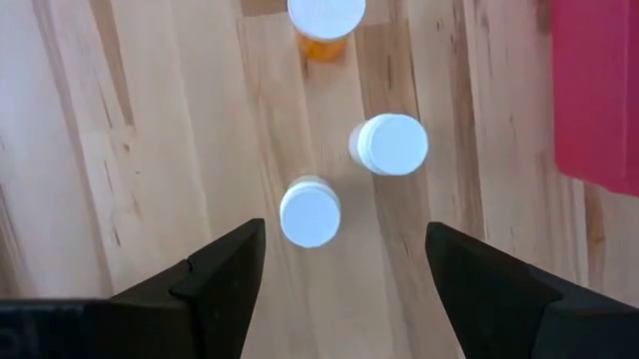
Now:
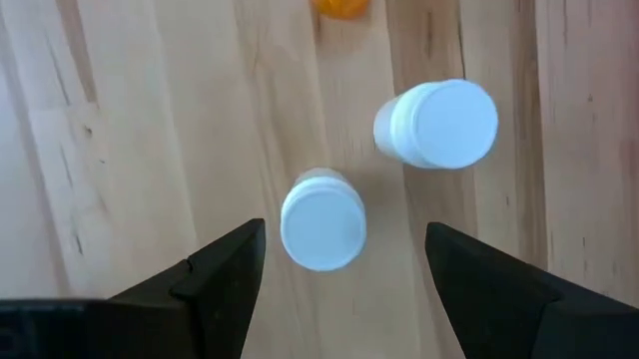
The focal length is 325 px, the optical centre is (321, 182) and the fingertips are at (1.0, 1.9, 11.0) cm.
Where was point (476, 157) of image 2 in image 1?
[414, 166]
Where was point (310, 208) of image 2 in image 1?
[301, 205]
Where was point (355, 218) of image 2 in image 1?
[333, 210]
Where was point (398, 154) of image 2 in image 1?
[364, 164]
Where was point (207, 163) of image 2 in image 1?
[219, 172]
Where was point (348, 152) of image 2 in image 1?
[330, 162]
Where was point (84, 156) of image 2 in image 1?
[122, 167]
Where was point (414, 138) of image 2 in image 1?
[371, 154]
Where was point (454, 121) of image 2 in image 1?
[398, 142]
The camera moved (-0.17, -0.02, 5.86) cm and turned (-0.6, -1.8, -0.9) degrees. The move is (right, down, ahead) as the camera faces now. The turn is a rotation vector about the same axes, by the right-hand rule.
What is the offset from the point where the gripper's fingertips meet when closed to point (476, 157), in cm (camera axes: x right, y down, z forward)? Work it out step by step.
Match in image 1: (414, 166)
Lens distortion: small
With the camera's turn undone = (414, 166) rotated by (0.6, 1.8, 0.9) degrees = (425, 164)
Parallax in x = 425 − 476 = -51 px
Pixels from centre = 425 − 321 = 104 px
Depth = (focal length × move right − pixels from centre × move ahead) / parallax = (325 × (-0.17) − 104 × 5.86) / (-51) = (-55.25 − 609.44) / (-51) = -664.69 / (-51) = 13.0 cm
Right of the camera = (x − centre x) × depth / focal length = (476 − 321) × 13.0 / 325 = 6.2 cm
Down from the camera = (y − centre y) × depth / focal length = (157 − 182) × 13.0 / 325 = -1.0 cm
Offset = (right, down, depth) − fingertips = (6.2, -1.0, 13.0) − (1.0, 1.9, 11.0) = (5.2, -2.9, 2.0) cm
Between the fingers? no
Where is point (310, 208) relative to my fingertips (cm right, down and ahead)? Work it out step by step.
Match in image 1: (301, 205)
Lens distortion: small
With the camera's turn undone = (301, 205) rotated by (0.6, 1.8, 0.9) degrees = (311, 201)
Parallax in y = 201 − 208 = -7 px, too small to triangulate
Depth by eye ≈ 13.1 cm
Right of the camera = (x − centre x) × depth / focal length = (310 − 321) × 13.1 / 325 = -0.4 cm
Down from the camera = (y − centre y) × depth / focal length = (208 − 182) × 13.1 / 325 = 1.0 cm
Offset = (right, down, depth) − fingertips = (-0.4, 1.0, 13.1) − (1.0, 1.9, 11.0) = (-1.4, -0.9, 2.1) cm
Between the fingers? no
